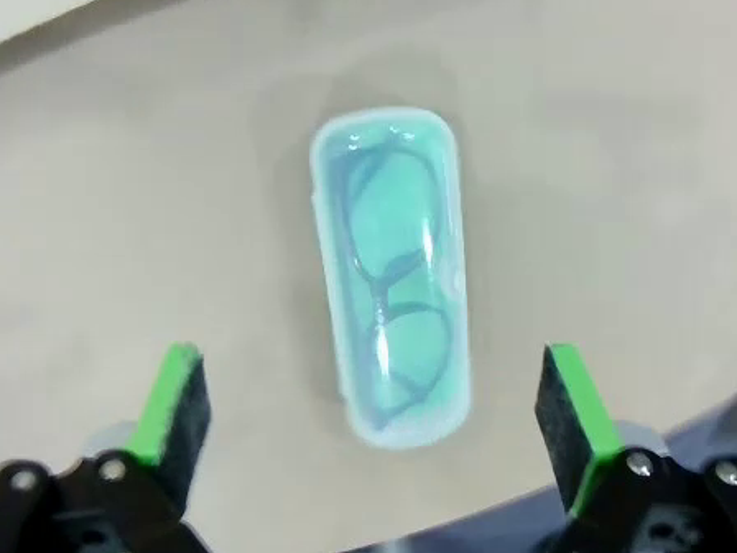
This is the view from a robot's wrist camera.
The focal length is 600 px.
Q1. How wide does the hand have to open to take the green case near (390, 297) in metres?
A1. 0.062 m.

